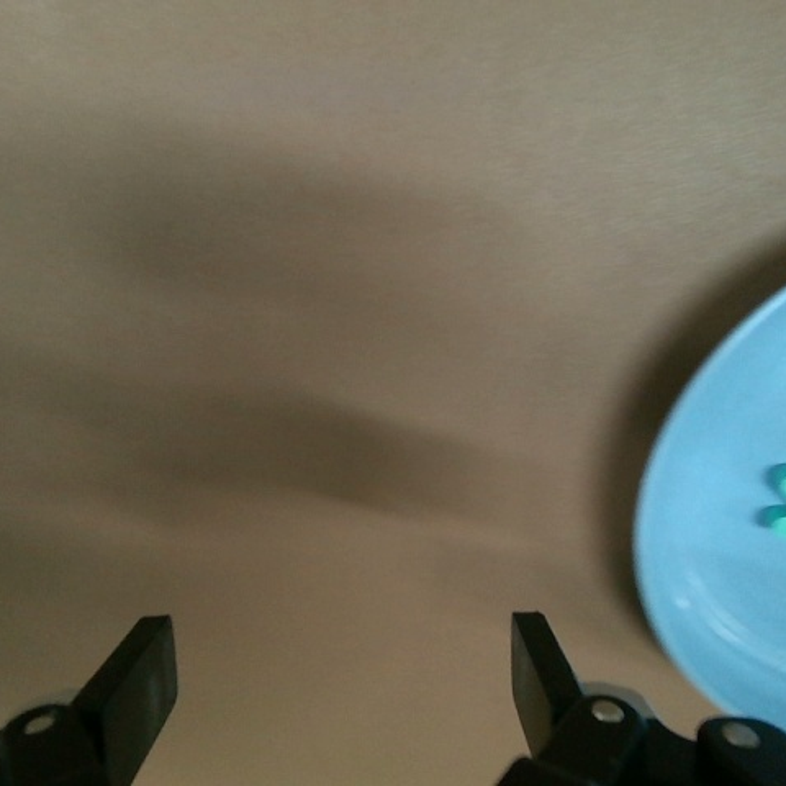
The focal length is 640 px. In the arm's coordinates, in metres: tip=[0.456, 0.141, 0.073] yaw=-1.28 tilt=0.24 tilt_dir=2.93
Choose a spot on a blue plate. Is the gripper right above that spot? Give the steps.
Blue plate: at (772, 508)
Going straight down, the gripper lands at: (377, 488)
Error right in the image ≈ 0.137 m
Error up in the image ≈ 0.002 m
Image right, in the arm's axes = (cos(yaw), sin(yaw)) = (cos(-1.28), sin(-1.28)) = (0.287, -0.958)
Image up, in the arm's axes = (-sin(yaw), cos(yaw)) = (0.958, 0.287)
Move = error right × image right + error up × image up = 0.137 × (0.287, -0.958) + 0.002 × (0.958, 0.287) = (0.041, -0.131) m
New position = tip + move = (0.456, 0.141) + (0.041, -0.131) = (0.497, 0.010) m
Length of the move = √(0.041² + (-0.131)²) = 0.137 m
Lined up (within 0.02 m)? 0.137 ≥ 0.02, so no
